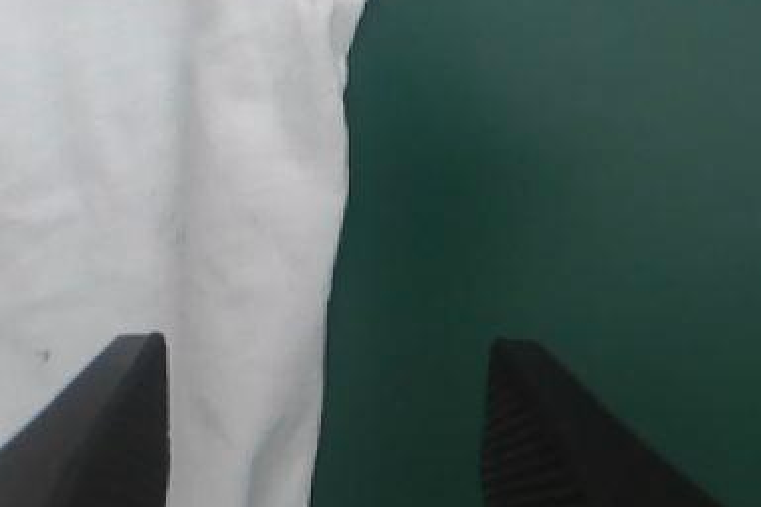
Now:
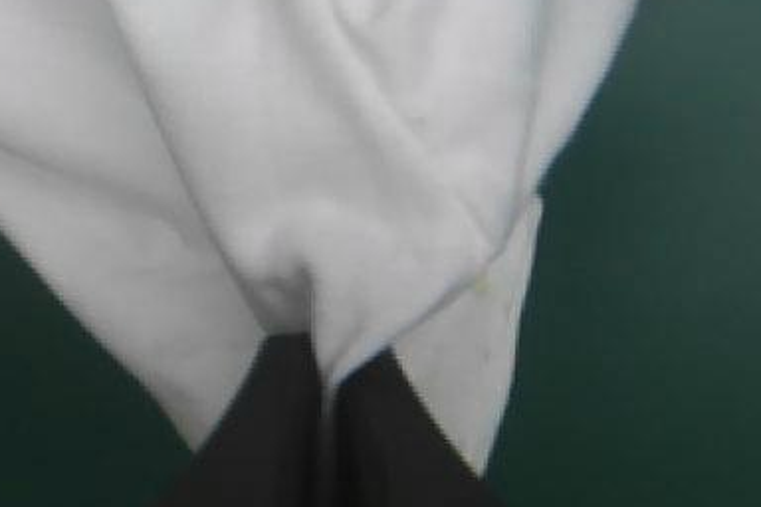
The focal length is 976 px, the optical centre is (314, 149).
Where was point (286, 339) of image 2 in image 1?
on the gripper
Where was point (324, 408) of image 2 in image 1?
on the gripper
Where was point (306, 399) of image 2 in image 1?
on the gripper
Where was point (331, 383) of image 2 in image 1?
on the gripper
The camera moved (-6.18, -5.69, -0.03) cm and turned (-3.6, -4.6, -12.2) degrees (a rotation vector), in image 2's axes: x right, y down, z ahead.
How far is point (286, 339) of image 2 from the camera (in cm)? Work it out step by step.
In image 1: it moves with the camera, so can't triangulate
Estimated depth ≈ 11.6 cm
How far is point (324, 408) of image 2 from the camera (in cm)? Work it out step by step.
In image 1: it moves with the camera, so can't triangulate
Estimated depth ≈ 10.3 cm
